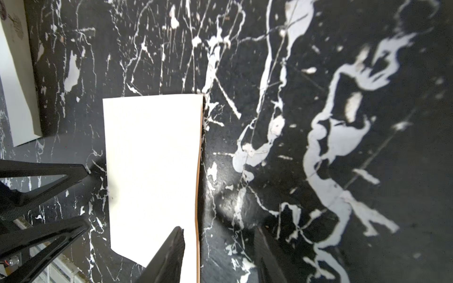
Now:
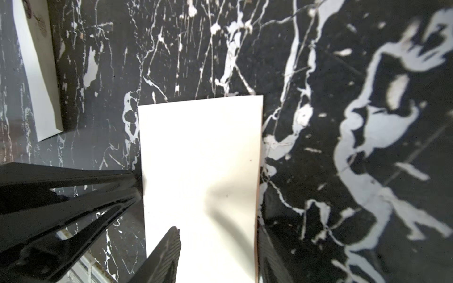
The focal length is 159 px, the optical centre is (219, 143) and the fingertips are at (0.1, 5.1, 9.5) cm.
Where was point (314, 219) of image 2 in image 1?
[287, 221]
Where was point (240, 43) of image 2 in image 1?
[219, 56]
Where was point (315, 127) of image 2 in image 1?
[287, 137]
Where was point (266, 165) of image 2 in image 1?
[244, 171]
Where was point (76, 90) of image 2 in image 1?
[56, 95]
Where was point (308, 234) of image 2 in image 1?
[282, 234]
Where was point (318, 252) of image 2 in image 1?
[291, 250]
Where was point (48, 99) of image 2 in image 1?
[25, 101]
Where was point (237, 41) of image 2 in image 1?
[217, 54]
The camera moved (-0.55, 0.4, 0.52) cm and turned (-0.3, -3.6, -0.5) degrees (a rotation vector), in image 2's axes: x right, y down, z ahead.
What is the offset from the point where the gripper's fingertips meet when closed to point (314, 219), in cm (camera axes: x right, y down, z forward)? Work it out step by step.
Same point in image 1: (287, 221)
Lens distortion: small
With the camera's turn undone = (287, 221) rotated by (0.3, 3.6, 0.5) degrees = (298, 223)
Shift in x = 298 - 314 = -16 px
Pixels from centre = 298 - 219 = 79 px
Depth = (focal length * move right - pixels from centre * move ahead) / shift = (159 * (-0.55) - 79 * 0.52) / (-16) = (-87.45 - 41.08) / (-16) = -128.53 / (-16) = 8.0 cm
Right of the camera ≈ 4.8 cm
Down from the camera ≈ 3.6 cm
Offset = (right, down, depth) - fingertips = (4.8, 3.6, 8.0) - (0.1, 5.1, 9.5) = (4.7, -1.5, -1.5) cm
Would closing now pinch that exact spot? no
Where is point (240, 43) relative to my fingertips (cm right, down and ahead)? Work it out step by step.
Same point in image 1: (219, 56)
Lens distortion: small
With the camera's turn undone = (219, 56) rotated by (0.3, 3.6, 0.5) degrees = (230, 55)
Shift in y = 55 - 43 = 12 px
Pixels from centre = 55 - 143 = -88 px
Depth = (focal length * move down - pixels from centre * move ahead) / shift = (159 * 0.4 - (-88) * 0.52) / 12 = (63.6 - (-45.76)) / 12 = 109.36 / 12 = 9.1 cm
Right of the camera ≈ 1.2 cm
Down from the camera ≈ -5.4 cm
Offset = (right, down, depth) - fingertips = (1.2, -5.4, 9.1) - (0.1, 5.1, 9.5) = (1.1, -10.5, -0.4) cm
Would closing now pinch that exact spot? no
